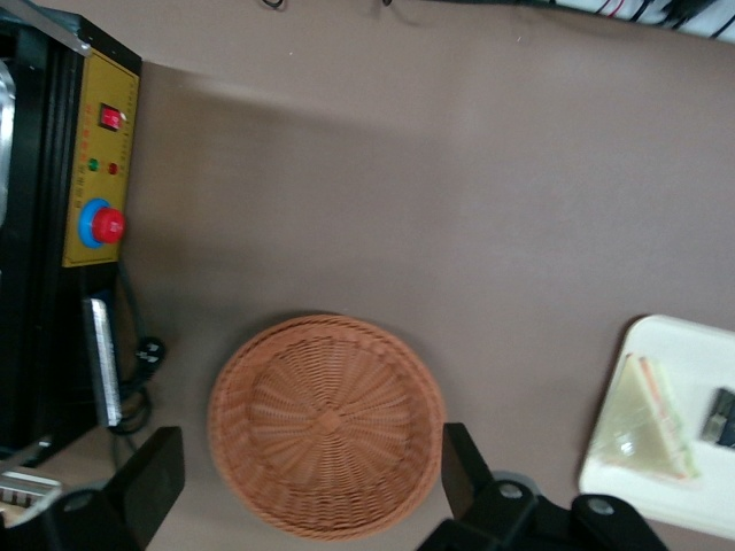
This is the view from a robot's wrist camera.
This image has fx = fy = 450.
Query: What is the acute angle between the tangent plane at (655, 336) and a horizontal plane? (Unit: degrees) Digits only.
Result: 0
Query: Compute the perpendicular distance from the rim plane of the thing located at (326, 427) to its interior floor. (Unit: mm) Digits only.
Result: 46
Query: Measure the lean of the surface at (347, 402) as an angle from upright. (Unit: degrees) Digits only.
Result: 89
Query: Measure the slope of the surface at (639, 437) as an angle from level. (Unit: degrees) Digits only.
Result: 0
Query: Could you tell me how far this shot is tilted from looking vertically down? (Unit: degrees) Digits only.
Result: 7
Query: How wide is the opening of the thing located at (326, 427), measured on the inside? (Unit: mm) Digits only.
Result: 276
